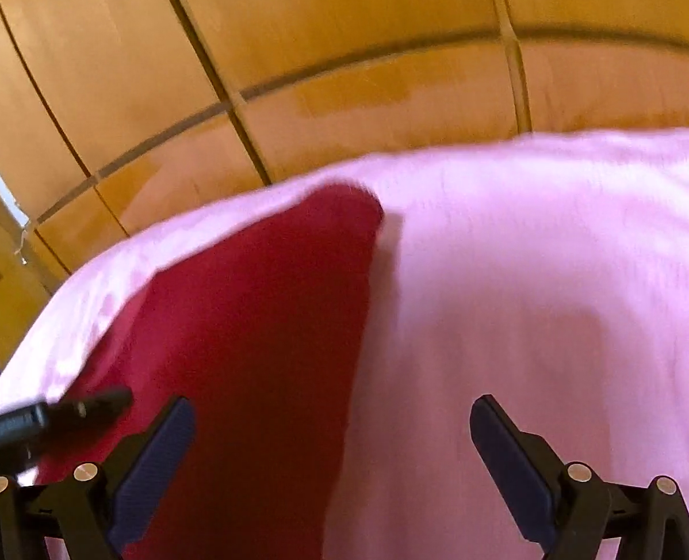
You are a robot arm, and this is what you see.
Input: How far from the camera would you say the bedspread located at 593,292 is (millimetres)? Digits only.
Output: 192
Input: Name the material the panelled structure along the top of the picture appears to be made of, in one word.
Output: Wood
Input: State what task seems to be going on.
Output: The gripper seems to be handling a red cloth.
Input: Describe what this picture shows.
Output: A dark red cloth lies on a pink fabric-covered surface in front of a glossy wooden panel, with the gripper's dark fingers visible at the bottom.
